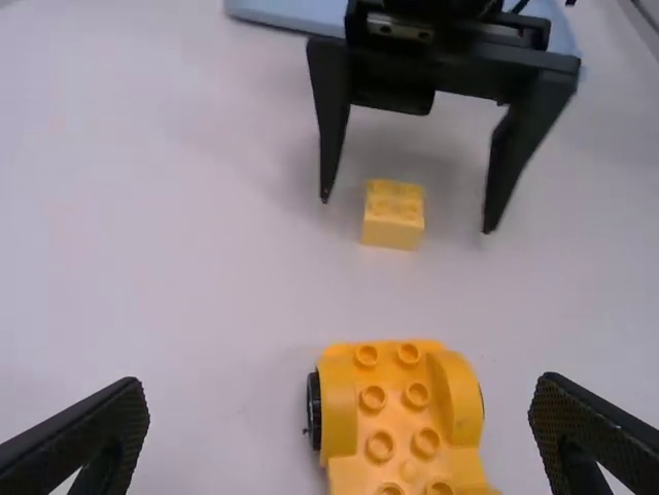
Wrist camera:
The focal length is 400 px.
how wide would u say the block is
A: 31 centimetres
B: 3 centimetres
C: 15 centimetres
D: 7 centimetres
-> B
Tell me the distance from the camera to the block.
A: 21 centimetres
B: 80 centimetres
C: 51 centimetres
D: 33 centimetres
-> A
